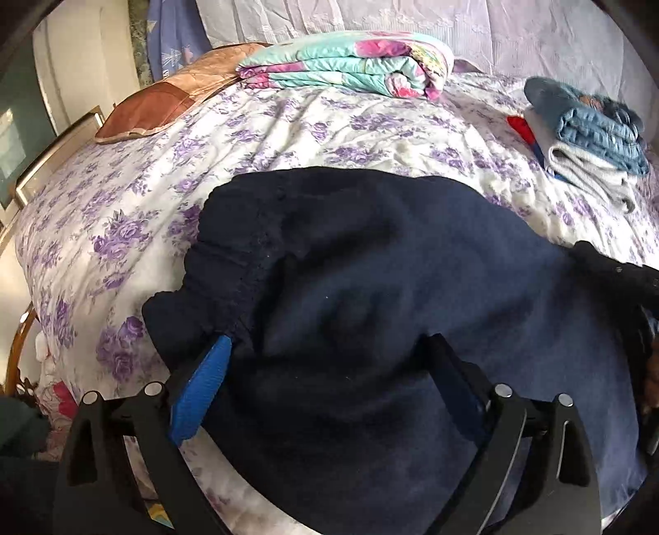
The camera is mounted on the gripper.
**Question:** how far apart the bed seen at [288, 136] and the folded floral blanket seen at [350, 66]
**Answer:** ~257 millimeters

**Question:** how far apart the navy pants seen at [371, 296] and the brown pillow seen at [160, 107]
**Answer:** ~569 millimeters

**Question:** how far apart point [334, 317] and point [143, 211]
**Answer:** ~215 millimeters

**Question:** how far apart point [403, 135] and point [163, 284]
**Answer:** ~272 millimeters

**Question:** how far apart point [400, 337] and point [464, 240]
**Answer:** ~55 millimeters

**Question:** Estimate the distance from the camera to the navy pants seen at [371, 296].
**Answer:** ~99 millimeters

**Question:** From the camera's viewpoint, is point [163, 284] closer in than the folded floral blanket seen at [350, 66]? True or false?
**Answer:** True

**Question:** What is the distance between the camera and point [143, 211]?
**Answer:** ~191 millimeters

